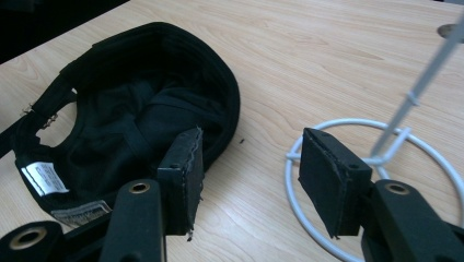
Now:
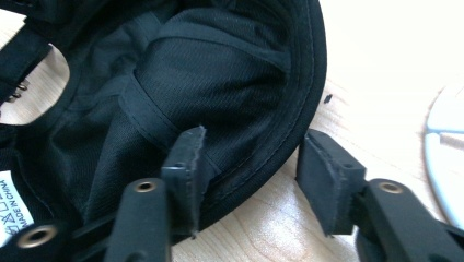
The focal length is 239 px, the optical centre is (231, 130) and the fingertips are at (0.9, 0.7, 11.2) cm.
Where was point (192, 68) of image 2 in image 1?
[168, 121]
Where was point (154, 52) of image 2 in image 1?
[147, 111]
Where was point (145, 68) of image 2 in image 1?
[141, 119]
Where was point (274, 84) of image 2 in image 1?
[215, 133]
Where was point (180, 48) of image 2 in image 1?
[162, 110]
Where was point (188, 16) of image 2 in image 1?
[169, 92]
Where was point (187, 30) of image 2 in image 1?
[167, 100]
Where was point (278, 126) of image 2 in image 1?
[216, 154]
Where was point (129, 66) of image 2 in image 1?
[128, 114]
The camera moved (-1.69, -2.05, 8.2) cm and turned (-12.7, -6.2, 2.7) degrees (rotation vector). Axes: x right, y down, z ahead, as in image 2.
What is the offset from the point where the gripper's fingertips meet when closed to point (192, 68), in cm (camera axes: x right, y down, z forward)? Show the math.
In image 1: (168, 121)
Lens distortion: small
Without the rotation = (168, 121) rotated by (12.7, 6.2, -2.7) degrees = (192, 70)
Parallax in y = 70 - 68 = 2 px, too small to triangulate
Estimated depth: about 10.1 cm
Right of the camera = (x - centre x) * depth / focal length = (192 - 231) * 10.1 / 239 = -1.6 cm
Down from the camera = (y - centre y) * depth / focal length = (68 - 130) * 10.1 / 239 = -2.6 cm
Offset = (right, down, depth) - fingertips = (-1.6, -2.6, 10.1) - (0.9, 0.7, 11.2) = (-2.5, -3.3, -1.1) cm
If I closed now, would that point be between the fingertips? no
